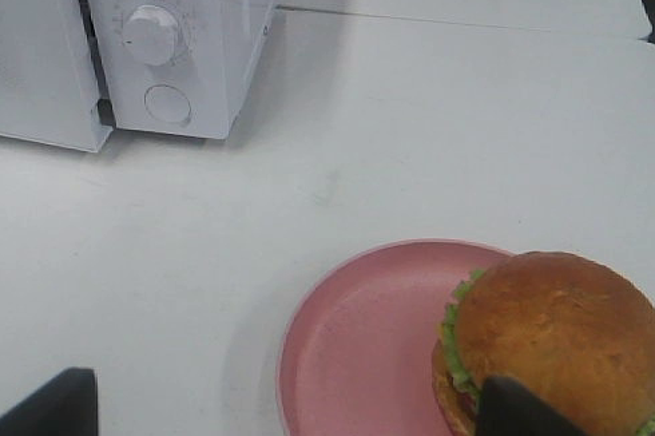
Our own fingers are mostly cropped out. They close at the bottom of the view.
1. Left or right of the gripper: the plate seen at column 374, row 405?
I'd say right.
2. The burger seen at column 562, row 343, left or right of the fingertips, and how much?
Around 12.9 centimetres right.
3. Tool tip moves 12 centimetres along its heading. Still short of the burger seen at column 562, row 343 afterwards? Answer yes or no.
Yes.
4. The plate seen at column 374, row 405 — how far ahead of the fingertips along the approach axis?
22.9 centimetres or so.
